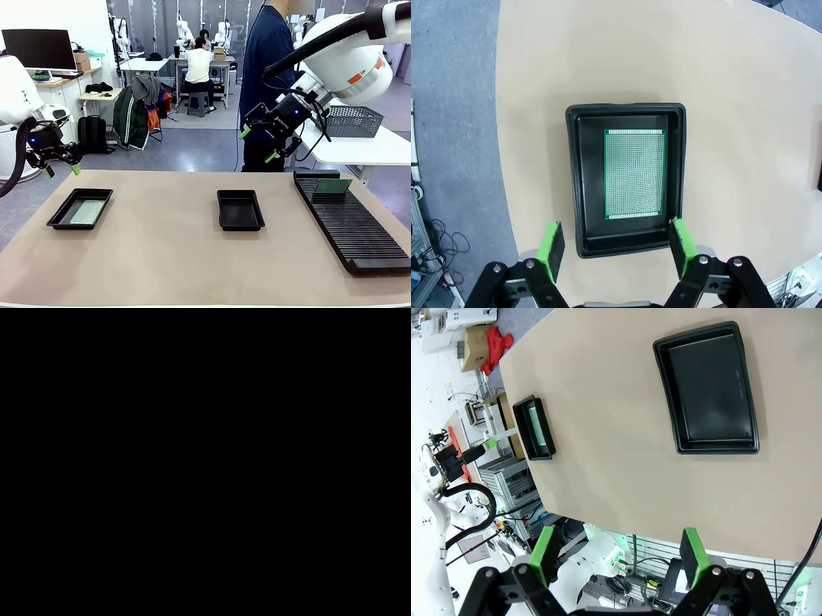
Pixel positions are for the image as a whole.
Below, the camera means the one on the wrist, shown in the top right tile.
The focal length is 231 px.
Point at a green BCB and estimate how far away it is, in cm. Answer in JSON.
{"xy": [634, 173], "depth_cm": 29.6}
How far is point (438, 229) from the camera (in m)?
1.112
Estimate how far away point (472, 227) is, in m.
1.148
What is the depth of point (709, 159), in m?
0.315
